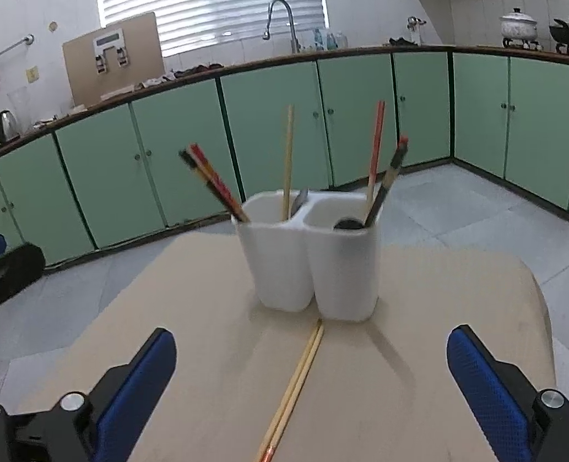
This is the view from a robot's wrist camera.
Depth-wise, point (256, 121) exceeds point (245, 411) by 4.3ft.
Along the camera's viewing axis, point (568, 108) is 3.3ft out.
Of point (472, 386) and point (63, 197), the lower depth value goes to point (472, 386).
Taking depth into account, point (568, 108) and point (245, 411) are 5.3ft apart.
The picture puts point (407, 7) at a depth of 6.5ft.
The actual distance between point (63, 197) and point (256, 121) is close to 3.5ft.
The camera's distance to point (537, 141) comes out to 4.1ft.
